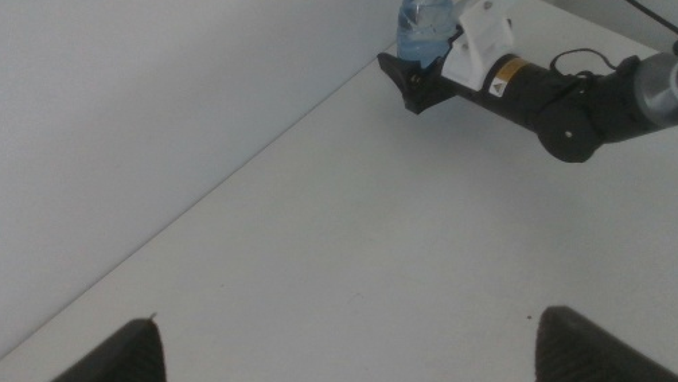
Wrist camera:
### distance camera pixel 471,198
~65.5 centimeters

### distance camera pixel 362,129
~74.6 centimeters

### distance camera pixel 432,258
~62.1 centimeters

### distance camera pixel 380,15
~75.4 centimeters

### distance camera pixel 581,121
~51.1 centimeters

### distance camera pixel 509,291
~58.1 centimeters

